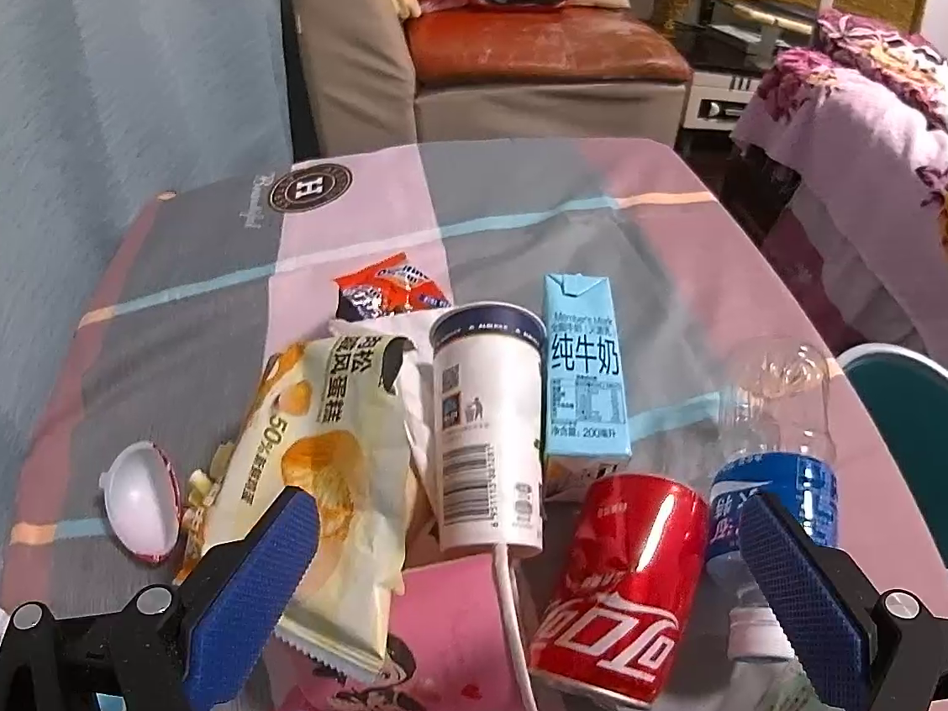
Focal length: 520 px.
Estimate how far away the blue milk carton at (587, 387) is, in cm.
25.3
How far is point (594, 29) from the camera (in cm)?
107.4
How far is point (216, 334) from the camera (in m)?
0.318
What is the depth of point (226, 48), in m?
0.579
